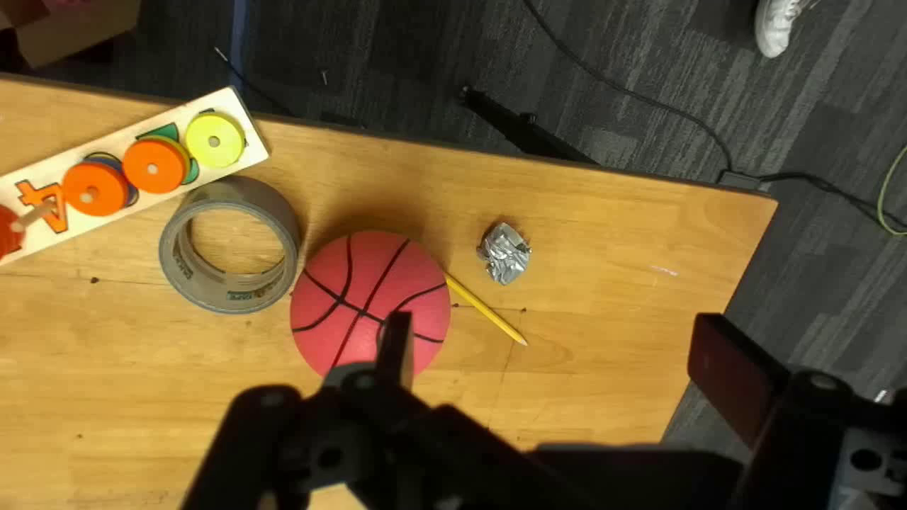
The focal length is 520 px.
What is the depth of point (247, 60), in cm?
116.9
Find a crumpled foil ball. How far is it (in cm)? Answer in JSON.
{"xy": [505, 253], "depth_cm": 44.6}
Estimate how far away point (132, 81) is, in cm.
114.7
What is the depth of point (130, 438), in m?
0.473
